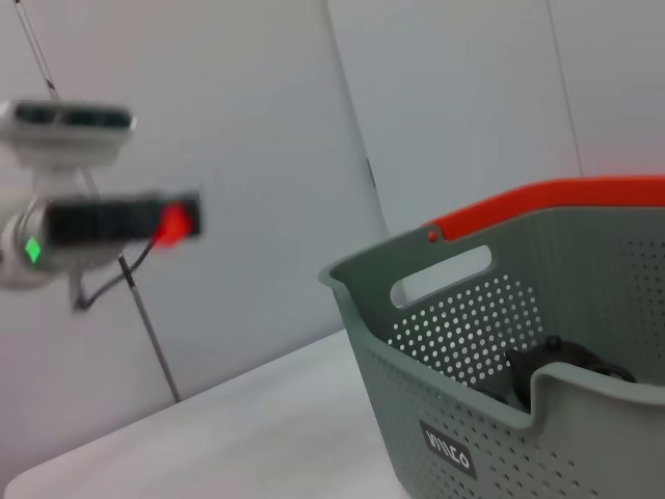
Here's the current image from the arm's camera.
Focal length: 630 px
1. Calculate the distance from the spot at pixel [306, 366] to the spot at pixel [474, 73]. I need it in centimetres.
43.7
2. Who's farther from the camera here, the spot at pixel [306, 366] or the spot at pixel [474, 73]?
spot at pixel [306, 366]
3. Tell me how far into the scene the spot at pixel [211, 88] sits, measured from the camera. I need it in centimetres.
84.8
